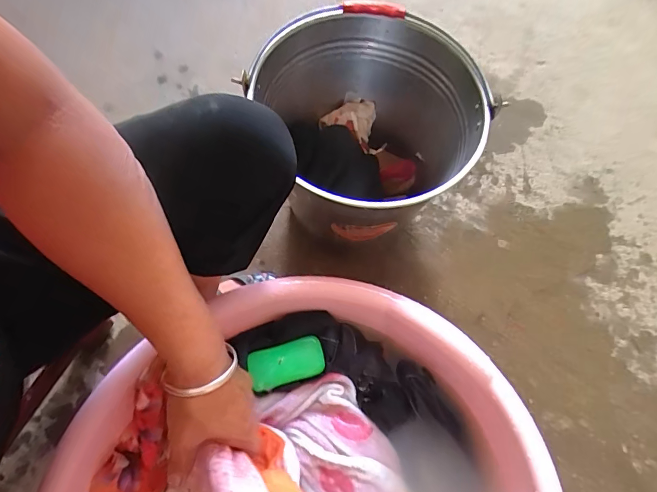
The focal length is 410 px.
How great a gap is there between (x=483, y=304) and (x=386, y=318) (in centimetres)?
32.1

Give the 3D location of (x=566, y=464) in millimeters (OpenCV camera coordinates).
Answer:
(394, 361, 678)

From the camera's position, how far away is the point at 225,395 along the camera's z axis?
354 millimetres

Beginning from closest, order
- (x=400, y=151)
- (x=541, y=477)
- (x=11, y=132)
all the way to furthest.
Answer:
(x=11, y=132)
(x=541, y=477)
(x=400, y=151)

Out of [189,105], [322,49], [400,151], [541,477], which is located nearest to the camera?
[189,105]

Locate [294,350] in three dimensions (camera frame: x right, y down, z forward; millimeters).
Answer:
(-45, 139, 550)

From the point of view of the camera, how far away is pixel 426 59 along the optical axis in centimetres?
65.9

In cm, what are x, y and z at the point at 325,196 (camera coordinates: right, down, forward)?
(-0.4, -6.0, 50.0)

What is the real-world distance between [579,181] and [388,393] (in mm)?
680

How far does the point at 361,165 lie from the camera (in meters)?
0.751

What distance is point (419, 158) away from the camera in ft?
2.539

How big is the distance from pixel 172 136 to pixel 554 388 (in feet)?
2.400

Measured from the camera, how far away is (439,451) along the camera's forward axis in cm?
53.8

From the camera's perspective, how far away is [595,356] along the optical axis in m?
0.749

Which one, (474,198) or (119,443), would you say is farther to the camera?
(474,198)

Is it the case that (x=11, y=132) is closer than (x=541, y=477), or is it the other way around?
(x=11, y=132)

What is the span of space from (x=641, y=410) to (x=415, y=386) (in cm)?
46.5

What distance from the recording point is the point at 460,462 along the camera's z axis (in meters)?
0.528

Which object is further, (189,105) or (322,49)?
(322,49)

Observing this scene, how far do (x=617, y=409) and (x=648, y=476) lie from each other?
10.5 cm

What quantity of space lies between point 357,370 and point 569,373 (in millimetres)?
430

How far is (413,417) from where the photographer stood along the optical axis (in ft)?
1.823

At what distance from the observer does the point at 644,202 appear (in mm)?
886
